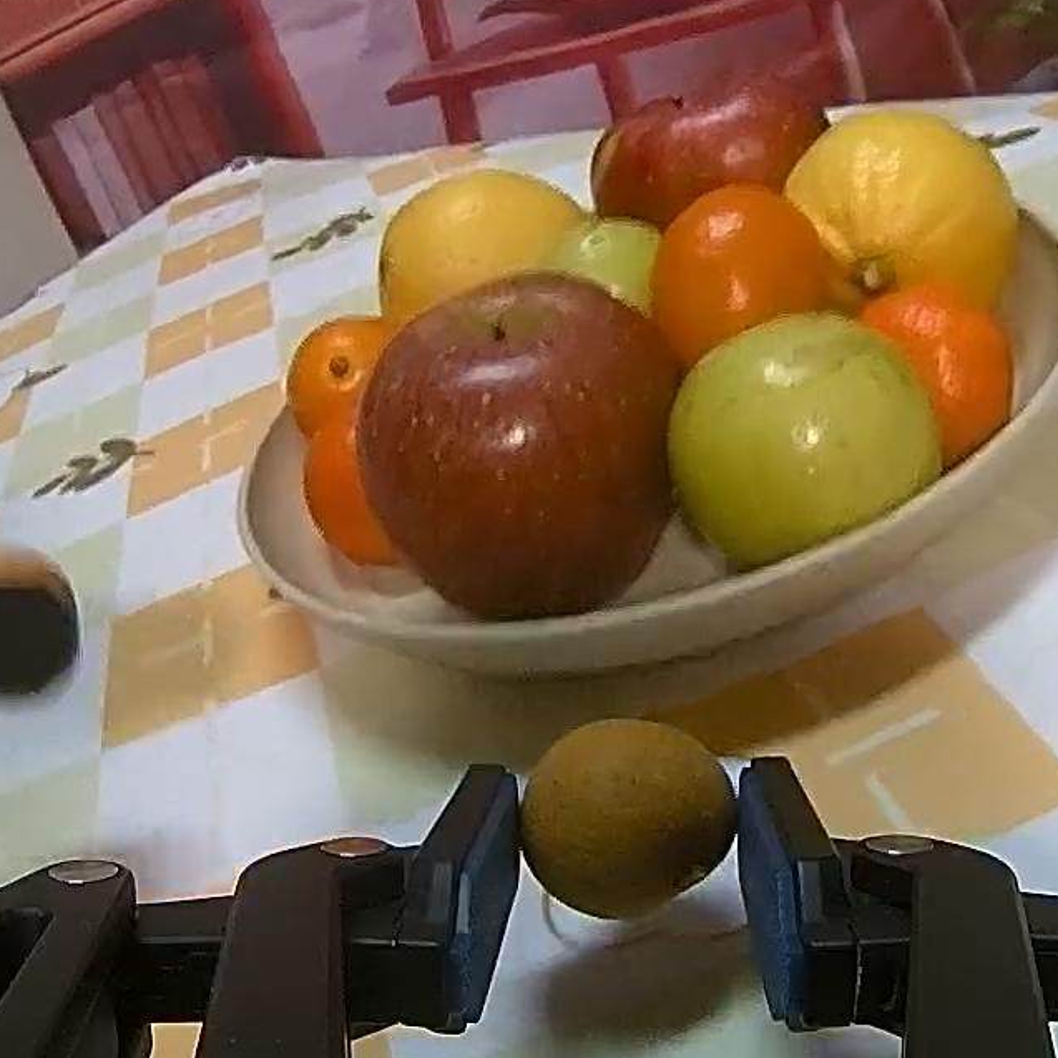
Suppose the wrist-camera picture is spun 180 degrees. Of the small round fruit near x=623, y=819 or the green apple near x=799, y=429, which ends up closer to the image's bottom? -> the green apple
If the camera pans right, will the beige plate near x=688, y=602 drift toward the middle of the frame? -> yes
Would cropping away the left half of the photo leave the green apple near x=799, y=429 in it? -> yes
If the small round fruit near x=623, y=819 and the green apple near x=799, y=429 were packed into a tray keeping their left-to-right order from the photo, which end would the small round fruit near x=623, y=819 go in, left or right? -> left
